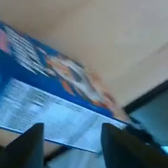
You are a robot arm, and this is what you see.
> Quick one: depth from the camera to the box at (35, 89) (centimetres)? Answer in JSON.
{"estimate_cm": 11.9}
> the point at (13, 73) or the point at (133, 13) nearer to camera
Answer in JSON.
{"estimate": "point at (13, 73)"}
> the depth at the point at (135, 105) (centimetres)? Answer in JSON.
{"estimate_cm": 27.8}
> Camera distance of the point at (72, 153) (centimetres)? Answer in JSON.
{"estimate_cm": 28.6}
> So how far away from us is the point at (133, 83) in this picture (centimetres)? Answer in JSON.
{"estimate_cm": 25.2}
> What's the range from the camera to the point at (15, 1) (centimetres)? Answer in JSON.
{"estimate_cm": 15.6}
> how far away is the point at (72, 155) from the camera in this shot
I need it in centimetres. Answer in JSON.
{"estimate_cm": 28.5}
